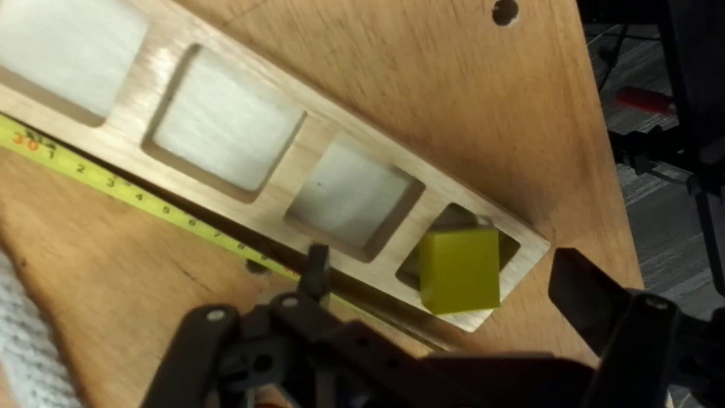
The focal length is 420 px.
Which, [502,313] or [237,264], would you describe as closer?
[237,264]

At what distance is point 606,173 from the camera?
178 mm

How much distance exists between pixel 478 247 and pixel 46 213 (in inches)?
6.16

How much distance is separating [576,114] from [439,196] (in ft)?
0.216

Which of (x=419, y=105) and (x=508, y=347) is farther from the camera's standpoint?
(x=508, y=347)

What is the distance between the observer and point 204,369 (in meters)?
0.088

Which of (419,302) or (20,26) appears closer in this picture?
(20,26)

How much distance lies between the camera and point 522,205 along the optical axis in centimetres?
17.7

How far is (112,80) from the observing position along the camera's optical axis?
0.413 ft

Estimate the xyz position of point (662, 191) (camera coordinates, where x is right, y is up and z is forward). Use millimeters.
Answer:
(943, 47, 1320)

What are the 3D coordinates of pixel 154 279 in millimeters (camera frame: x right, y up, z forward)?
(-83, -29, 164)

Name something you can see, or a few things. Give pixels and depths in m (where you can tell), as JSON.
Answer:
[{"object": "rope", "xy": [34, 346]}, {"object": "block", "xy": [460, 278], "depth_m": 0.158}, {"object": "tape", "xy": [192, 221], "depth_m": 0.154}, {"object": "board", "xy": [303, 156], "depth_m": 0.140}, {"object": "table", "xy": [441, 84], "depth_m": 0.151}]

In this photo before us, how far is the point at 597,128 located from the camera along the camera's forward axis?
0.553 ft

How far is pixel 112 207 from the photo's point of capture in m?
0.150

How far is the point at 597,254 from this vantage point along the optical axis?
0.639 feet

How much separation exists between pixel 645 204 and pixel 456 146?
4.765ft

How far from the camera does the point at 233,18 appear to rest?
131 millimetres

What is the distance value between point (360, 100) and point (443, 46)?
34mm
